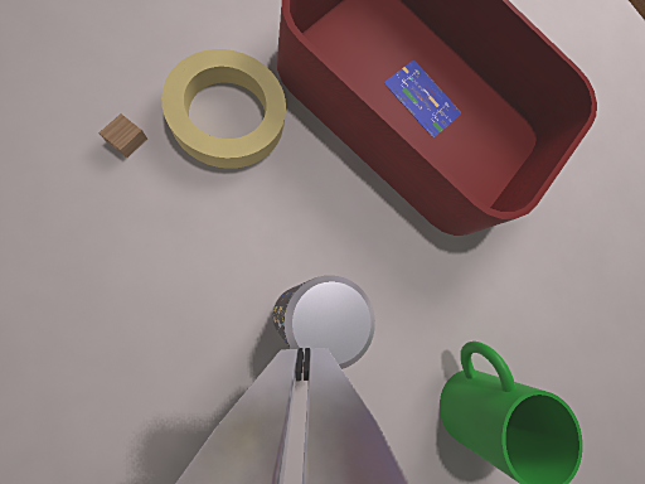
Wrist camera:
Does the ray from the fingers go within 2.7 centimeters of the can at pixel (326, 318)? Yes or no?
yes
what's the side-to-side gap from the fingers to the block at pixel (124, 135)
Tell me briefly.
Looks like 17 centimeters to the left.
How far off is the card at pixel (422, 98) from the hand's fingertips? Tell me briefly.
34 centimeters, roughly.
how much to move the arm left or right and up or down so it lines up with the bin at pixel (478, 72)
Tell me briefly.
Correction is 21 centimeters to the right and 23 centimeters up.
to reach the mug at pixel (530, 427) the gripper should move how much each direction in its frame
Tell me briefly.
20 centimeters to the right, 14 centimeters down and 13 centimeters forward in the gripper frame.
